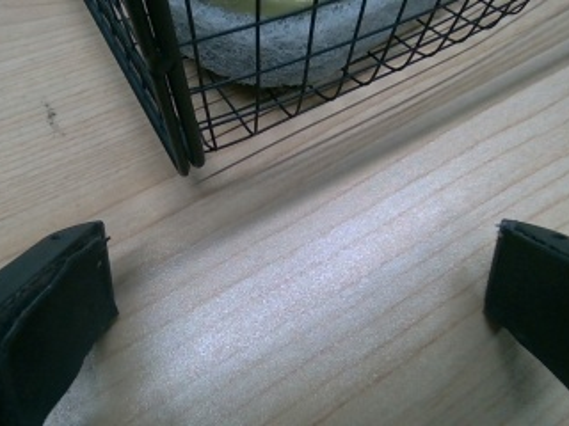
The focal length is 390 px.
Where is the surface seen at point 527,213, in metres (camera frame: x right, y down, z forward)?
(0.068, 0.000, 0.113)

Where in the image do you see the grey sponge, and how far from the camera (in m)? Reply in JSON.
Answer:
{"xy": [281, 43], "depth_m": 0.106}

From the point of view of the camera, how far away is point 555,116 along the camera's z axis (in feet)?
0.425

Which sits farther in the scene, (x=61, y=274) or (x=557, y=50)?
(x=557, y=50)

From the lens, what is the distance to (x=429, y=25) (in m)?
0.143

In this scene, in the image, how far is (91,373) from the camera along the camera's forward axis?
0.286ft

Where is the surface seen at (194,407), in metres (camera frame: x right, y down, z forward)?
(-0.020, 0.044, 0.086)

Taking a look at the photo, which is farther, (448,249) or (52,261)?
(448,249)

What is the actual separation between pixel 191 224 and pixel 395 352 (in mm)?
62

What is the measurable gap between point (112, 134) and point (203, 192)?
0.037 metres

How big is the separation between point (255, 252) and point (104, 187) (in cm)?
4.9

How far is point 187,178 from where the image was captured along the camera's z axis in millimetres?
112

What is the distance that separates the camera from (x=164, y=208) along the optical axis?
0.107 metres

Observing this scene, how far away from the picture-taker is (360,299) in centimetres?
9.9

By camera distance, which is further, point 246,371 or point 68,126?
point 68,126

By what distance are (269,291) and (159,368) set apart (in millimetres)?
32

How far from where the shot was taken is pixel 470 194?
0.115 meters

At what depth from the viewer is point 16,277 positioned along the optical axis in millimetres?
58
